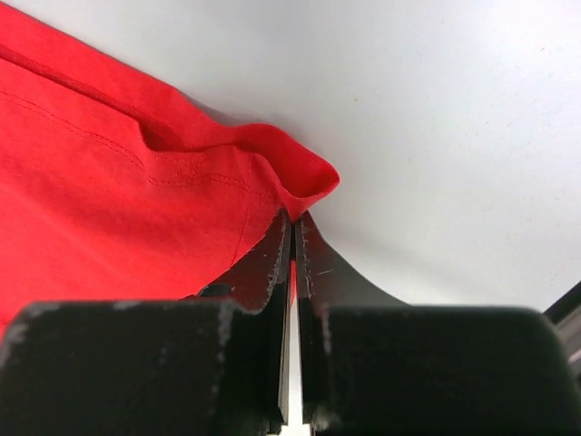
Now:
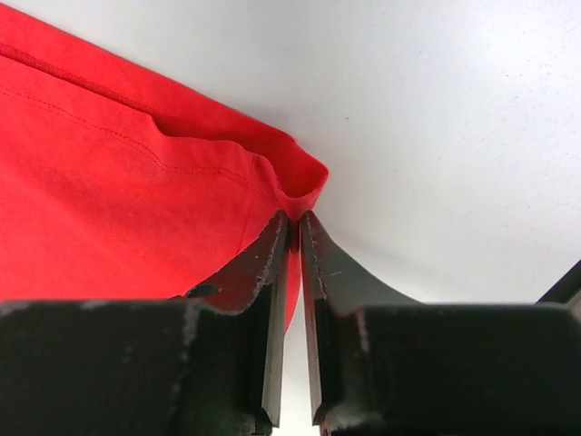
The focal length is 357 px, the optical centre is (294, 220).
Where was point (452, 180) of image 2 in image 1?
[472, 171]
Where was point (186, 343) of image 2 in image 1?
on the gripper
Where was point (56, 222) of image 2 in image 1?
[39, 226]
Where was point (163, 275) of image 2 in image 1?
[158, 280]
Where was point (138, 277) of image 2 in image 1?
[131, 282]
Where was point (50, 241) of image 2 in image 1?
[34, 245]
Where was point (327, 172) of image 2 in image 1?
[333, 165]
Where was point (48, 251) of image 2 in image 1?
[33, 256]
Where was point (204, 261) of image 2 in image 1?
[201, 264]
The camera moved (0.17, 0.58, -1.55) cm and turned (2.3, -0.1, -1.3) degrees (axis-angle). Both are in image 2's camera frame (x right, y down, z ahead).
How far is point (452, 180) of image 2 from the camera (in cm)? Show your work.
Match in image 1: (472, 171)
Lens distortion: small
With the camera's turn undone = (472, 171) rotated by (-2.3, 0.1, 1.3) degrees = (473, 190)
Parallax in x = 473 - 452 = 21 px
Pixels from centre = 473 - 294 = 179 px
Depth = (focal length · move right - pixels from centre · move ahead) / parallax = (357 · 0.17 - 179 · (-1.55)) / 21 = (60.69 - (-277.45)) / 21 = 338.14 / 21 = 16.1 cm
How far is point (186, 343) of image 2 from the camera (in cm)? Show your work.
Match in image 1: it moves with the camera, so can't triangulate
Depth ≈ 3.2 cm
